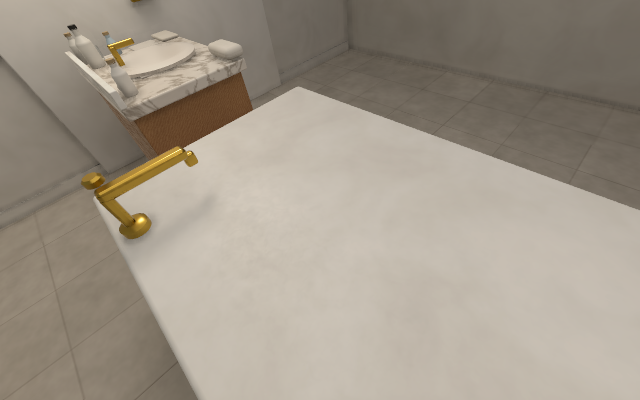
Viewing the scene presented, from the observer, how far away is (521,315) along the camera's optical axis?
1.946ft

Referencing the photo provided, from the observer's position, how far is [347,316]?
2.083ft

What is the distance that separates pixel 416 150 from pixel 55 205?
2.643 m

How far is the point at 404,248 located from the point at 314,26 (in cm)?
315.5

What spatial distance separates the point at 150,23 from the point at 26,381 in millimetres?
2277

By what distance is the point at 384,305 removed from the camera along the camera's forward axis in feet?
2.106

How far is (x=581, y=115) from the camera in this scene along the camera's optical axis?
2.077 metres

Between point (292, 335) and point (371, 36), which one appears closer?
point (292, 335)

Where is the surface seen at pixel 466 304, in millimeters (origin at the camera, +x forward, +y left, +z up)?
(622, -337, -240)

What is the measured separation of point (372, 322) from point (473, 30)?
9.578 ft

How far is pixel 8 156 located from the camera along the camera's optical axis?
6.057ft

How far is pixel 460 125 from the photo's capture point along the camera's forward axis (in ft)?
7.123

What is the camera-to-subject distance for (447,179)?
892 mm

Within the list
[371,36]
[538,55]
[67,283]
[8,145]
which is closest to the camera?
[67,283]

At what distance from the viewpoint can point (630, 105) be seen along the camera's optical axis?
2050 mm

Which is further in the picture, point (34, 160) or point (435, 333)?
point (34, 160)

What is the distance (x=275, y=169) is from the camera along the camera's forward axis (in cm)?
103.2

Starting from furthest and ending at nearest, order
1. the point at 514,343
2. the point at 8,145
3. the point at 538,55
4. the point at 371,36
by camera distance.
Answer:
the point at 371,36 > the point at 538,55 > the point at 8,145 > the point at 514,343

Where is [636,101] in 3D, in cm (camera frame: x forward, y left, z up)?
(201.6, -235.8, 73.4)

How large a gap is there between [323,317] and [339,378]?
12.7 centimetres

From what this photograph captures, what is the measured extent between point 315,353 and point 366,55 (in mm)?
3547

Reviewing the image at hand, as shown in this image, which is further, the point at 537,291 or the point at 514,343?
the point at 537,291

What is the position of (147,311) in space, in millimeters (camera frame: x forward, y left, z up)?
(1410, 899, -581)
